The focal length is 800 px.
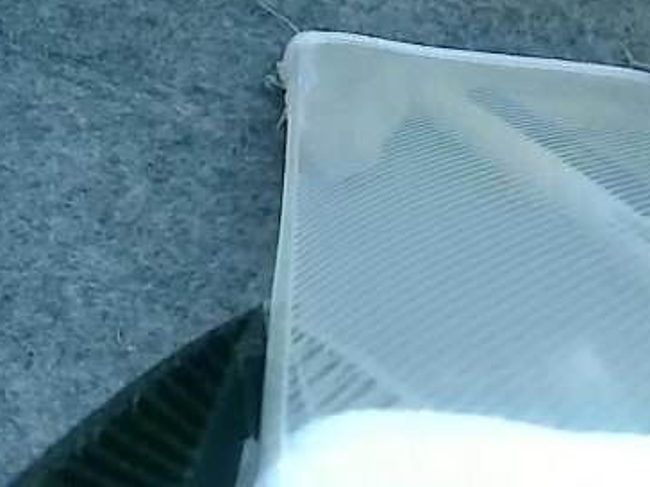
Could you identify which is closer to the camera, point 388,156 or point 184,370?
point 184,370

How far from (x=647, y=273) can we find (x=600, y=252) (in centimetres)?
1.5

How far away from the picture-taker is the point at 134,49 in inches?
10.55

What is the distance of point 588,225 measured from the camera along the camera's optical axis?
0.814ft

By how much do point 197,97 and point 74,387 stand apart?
0.342 feet

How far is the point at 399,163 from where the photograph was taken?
0.253m

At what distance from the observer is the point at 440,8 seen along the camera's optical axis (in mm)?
273

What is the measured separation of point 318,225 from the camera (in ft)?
0.835

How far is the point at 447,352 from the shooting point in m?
0.252

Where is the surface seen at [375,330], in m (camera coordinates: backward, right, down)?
(-0.253, 0.016, 0.027)

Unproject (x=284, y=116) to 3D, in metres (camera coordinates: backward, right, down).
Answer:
(-0.268, -0.013, -0.042)

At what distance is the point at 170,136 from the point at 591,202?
0.136 metres

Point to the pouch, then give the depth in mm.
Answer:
[524,252], 253 mm

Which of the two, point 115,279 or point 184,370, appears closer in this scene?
point 184,370

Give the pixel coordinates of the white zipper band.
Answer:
(524, 486)

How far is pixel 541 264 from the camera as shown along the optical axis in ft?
0.832

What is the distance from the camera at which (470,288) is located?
25.6 cm

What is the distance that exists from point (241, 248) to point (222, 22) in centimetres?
7.7

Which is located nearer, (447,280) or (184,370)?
(184,370)
